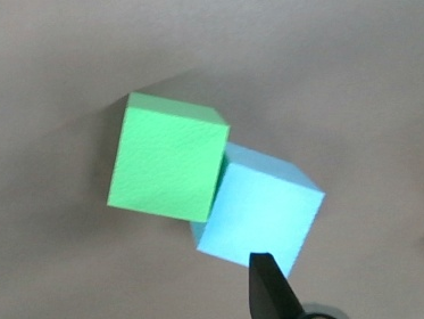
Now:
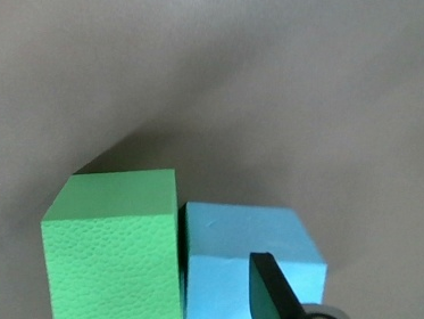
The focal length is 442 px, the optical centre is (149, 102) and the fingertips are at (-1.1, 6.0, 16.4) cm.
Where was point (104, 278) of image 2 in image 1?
[162, 163]
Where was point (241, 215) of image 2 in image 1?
[258, 154]
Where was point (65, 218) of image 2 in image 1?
[146, 109]
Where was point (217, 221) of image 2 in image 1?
[242, 153]
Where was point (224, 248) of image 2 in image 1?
[251, 165]
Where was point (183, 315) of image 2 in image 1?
[210, 207]
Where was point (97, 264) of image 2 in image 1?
[160, 151]
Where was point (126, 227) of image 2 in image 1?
[192, 127]
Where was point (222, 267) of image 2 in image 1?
[249, 177]
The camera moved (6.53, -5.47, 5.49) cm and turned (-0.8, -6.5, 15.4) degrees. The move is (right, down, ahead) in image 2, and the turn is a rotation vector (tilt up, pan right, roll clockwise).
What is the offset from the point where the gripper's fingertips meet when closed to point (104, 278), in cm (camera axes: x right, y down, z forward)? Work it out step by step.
Same point in image 1: (162, 163)
Lens distortion: small
Corrected for the turn = (162, 163) rotated by (0.8, 6.5, -15.4) degrees = (227, 145)
Disparity in y = 145 - 278 = -133 px
Pixels from centre = 145 - 102 = 43 px
Depth = (focal length × move down - pixels from centre × move ahead) / disparity = (442 × (-5.47) - 43 × 5.49) / (-133) = (-2417.74 - 236.07) / (-133) = -2653.81 / (-133) = 20.0 cm
Right of the camera = (x - centre x) × depth / focal length = (104 - 149) × 20.0 / 442 = -2.0 cm
Down from the camera = (y - centre y) × depth / focal length = (278 - 102) × 20.0 / 442 = 8.0 cm
Offset = (right, down, depth) - fingertips = (-2.0, 8.0, 20.0) - (-1.1, 6.0, 16.4) = (-0.9, 2.0, 3.6) cm
Between the fingers? no
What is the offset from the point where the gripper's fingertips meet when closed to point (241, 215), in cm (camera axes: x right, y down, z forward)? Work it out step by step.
Same point in image 1: (258, 154)
Lens distortion: small
Corrected for the turn = (258, 154) rotated by (0.8, 6.5, -15.4) degrees = (322, 111)
Disparity in y = 111 - 215 = -104 px
Pixels from centre = 111 - 102 = 9 px
Depth = (focal length × move down - pixels from centre × move ahead) / disparity = (442 × (-5.47) - 9 × 5.49) / (-104) = (-2417.74 - 49.41) / (-104) = -2467.15 / (-104) = 23.7 cm
Right of the camera = (x - centre x) × depth / focal length = (241 - 149) × 23.7 / 442 = 4.9 cm
Down from the camera = (y - centre y) × depth / focal length = (215 - 102) × 23.7 / 442 = 6.1 cm
Offset = (right, down, depth) - fingertips = (4.9, 6.1, 23.7) - (-1.1, 6.0, 16.4) = (6.0, 0.1, 7.3) cm
Between the fingers? no
